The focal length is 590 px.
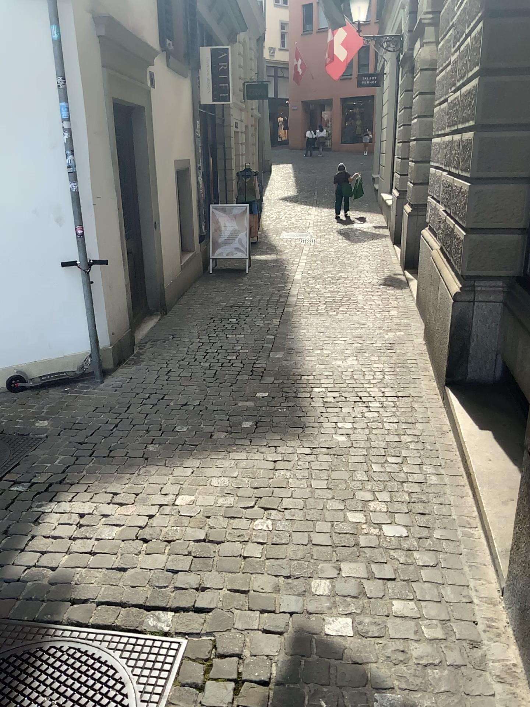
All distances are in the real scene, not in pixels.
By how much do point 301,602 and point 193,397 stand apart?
233cm

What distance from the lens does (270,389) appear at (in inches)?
178

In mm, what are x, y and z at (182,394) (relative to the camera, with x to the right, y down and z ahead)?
(-617, 371, 4430)

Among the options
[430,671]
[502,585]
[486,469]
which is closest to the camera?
[430,671]

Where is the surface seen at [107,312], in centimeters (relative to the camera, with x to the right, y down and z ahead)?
(-131, -28, 491)

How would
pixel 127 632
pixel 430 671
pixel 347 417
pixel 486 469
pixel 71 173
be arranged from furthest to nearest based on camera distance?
pixel 71 173 > pixel 347 417 > pixel 486 469 > pixel 127 632 > pixel 430 671

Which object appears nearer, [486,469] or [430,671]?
[430,671]

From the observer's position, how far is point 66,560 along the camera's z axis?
97.6 inches

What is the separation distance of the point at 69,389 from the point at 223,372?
1.23 meters

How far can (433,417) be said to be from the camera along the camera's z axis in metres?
3.96

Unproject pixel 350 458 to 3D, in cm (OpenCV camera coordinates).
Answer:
(50, 66, 341)

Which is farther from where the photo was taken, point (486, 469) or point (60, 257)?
point (60, 257)

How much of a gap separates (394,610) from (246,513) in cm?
88

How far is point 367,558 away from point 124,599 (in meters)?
1.00

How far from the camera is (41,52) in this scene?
407 centimetres

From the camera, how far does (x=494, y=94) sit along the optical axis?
12.0 ft

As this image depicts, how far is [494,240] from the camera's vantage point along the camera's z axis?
3879 millimetres

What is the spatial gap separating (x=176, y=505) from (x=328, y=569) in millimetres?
863

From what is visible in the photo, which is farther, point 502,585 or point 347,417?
point 347,417

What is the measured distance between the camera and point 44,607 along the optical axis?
2.19 metres

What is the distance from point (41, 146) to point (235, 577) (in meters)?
3.34

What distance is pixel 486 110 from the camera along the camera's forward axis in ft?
12.2

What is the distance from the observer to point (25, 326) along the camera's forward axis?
4.47 metres
